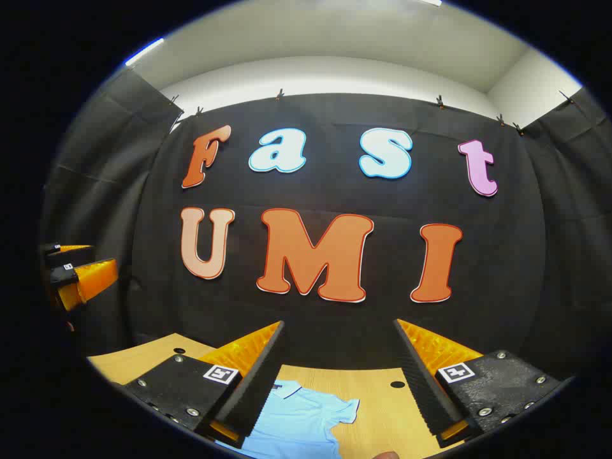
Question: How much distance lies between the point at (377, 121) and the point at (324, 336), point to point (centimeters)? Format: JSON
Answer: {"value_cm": 93.8}

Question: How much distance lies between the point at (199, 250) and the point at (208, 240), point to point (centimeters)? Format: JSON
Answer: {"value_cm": 5.5}

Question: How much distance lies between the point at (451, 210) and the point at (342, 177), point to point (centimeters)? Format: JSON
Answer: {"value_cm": 40.8}

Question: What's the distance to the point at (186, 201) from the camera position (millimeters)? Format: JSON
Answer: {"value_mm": 735}

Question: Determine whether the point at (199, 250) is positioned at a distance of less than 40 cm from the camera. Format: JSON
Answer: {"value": false}

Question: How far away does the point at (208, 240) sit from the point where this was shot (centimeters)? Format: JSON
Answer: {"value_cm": 69.4}

